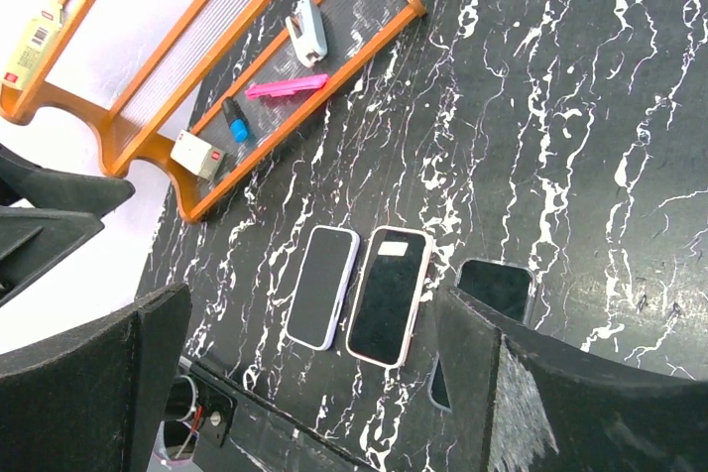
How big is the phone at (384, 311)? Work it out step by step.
True size ≈ 15.1 cm
Edges: (372, 362), (404, 229)
Size in the image = √((404 − 372)² + (362 − 229)²) = 137 px
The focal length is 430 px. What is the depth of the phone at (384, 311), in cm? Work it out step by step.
Distance = focal length × true size / size in the image = 430 × 15.1 / 137 = 47.4 cm
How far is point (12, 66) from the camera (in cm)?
54.6
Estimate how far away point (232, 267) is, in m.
0.673
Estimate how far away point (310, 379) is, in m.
0.529
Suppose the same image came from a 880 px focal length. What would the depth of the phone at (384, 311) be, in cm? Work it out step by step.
Distance = focal length × true size / size in the image = 880 × 15.1 / 137 = 97.0 cm
